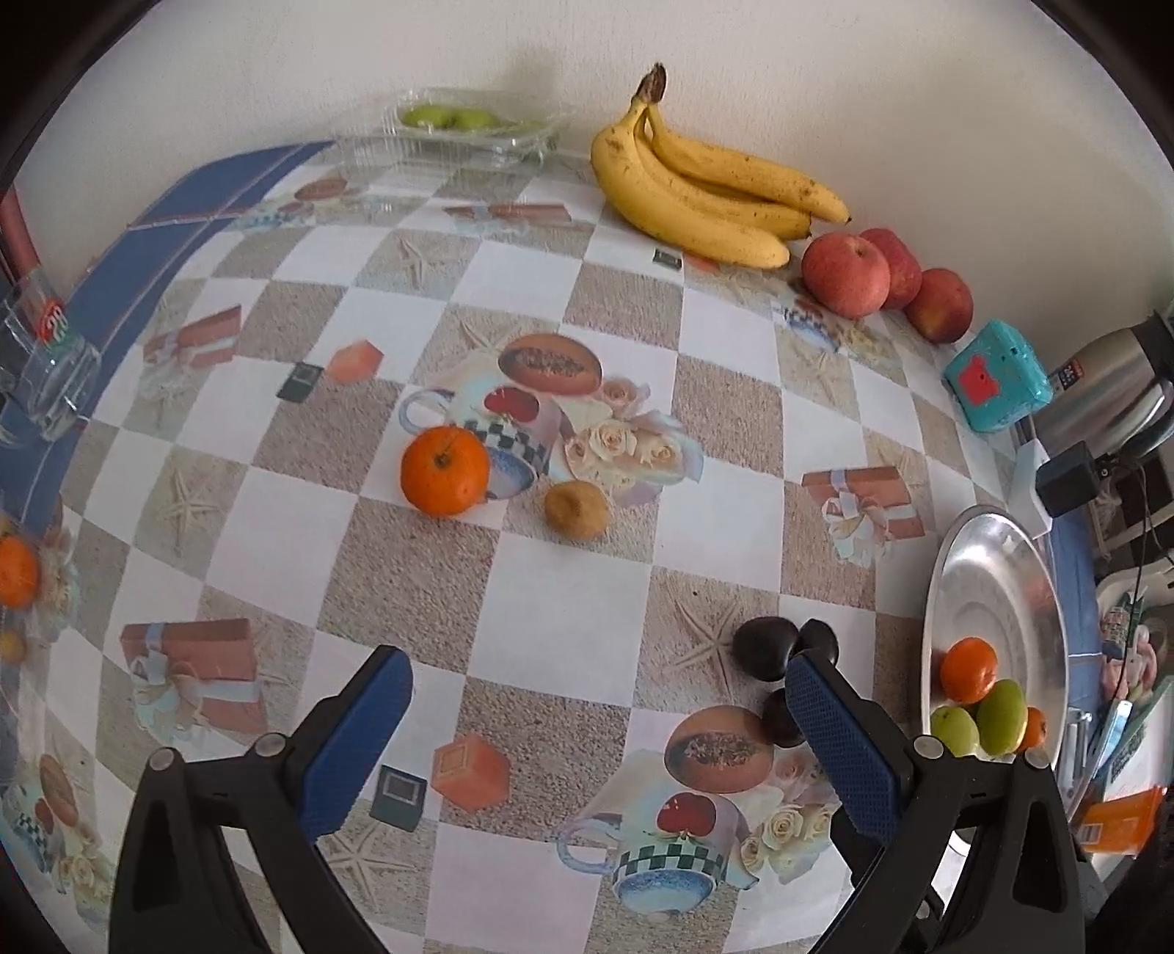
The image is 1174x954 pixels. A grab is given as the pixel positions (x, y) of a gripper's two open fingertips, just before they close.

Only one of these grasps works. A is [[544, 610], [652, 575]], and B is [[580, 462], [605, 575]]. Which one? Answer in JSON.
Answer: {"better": "B", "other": "misses"}

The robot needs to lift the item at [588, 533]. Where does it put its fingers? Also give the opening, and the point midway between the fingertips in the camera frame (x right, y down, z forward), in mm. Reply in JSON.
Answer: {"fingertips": [[520, 495], [628, 540]], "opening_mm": 49, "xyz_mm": [-9, 0, 188]}

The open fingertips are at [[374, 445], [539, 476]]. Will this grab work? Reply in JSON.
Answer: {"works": true}

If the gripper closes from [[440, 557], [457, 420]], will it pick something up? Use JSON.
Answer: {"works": true}

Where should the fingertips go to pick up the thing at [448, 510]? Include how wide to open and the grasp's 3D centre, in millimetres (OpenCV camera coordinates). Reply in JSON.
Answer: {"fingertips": [[381, 502], [514, 466]], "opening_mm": 59, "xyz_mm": [-61, -14, 181]}

